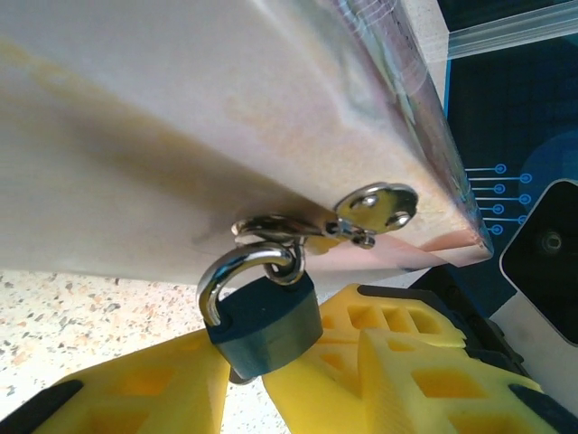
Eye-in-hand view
Question: Tell me which of pixel 251,312 and pixel 160,330 is more distant from the lens. Reply in plain English.
Answer: It would be pixel 160,330.

Question: Could you check if pixel 465,42 is closer to the camera than 1000 mm? (Y/N)
Answer: Y

Question: what is distance between pixel 545,301 and pixel 545,236
No need to be exact. Reply in plain English.
Answer: Around 23 mm.

Question: How much larger is the depth of pixel 545,236 than that of pixel 229,271? No need to be exact. Reply in plain English.
Answer: 47 mm more distance.

